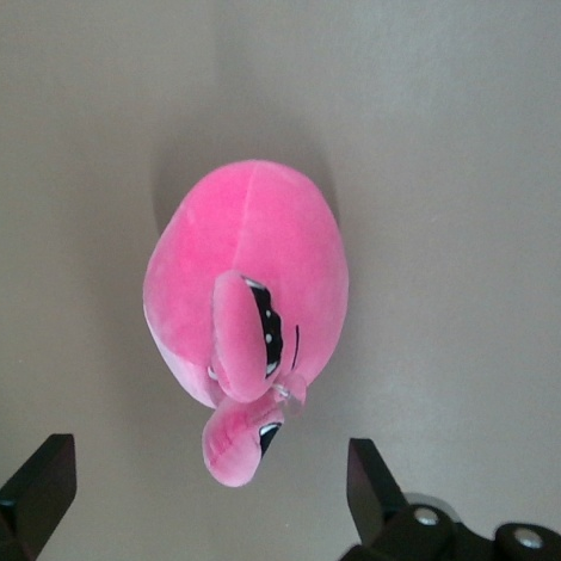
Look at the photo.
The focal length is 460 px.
Looking at the image, does the pink toy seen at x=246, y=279 sit to the right of the end effector? (yes/no) yes
Before grasping, in my camera's picture, do I need to go up or down to point straight at the pink toy? up
